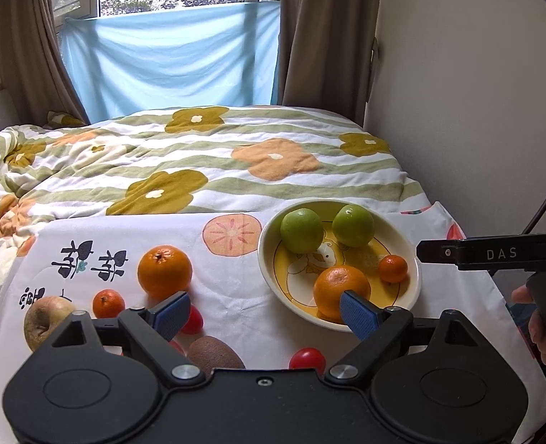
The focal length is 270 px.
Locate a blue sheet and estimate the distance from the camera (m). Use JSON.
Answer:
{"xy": [169, 57], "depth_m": 1.228}

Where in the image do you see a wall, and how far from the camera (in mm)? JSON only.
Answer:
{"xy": [467, 93], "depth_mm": 669}

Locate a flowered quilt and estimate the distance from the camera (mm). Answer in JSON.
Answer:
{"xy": [198, 157], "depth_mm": 856}

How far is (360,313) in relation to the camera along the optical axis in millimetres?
117

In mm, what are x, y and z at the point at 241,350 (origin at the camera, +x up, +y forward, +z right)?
(-126, 239, -30)

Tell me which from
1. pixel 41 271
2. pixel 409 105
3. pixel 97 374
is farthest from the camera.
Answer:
pixel 409 105

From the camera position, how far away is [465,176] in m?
0.760

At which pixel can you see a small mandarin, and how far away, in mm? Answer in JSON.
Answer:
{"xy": [392, 269], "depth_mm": 289}

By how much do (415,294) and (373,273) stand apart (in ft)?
0.218

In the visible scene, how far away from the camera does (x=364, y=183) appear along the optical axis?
0.800 meters

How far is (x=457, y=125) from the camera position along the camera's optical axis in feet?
2.497

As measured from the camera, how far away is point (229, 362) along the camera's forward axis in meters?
0.200

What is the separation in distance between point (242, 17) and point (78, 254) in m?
1.466

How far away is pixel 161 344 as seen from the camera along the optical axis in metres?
0.072

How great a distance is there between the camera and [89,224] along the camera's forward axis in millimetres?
351

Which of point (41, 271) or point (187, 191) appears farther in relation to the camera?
point (187, 191)

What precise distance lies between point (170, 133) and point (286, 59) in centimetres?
77.4

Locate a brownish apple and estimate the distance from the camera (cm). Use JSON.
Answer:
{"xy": [45, 321], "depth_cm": 17.1}

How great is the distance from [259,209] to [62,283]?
1.616 ft

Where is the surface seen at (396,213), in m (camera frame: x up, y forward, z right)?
(0.016, 0.427, 0.213)

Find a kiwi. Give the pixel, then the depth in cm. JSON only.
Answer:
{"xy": [212, 351], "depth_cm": 20.6}

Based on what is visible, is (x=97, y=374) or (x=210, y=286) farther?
(x=210, y=286)

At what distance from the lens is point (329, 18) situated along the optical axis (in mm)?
1055
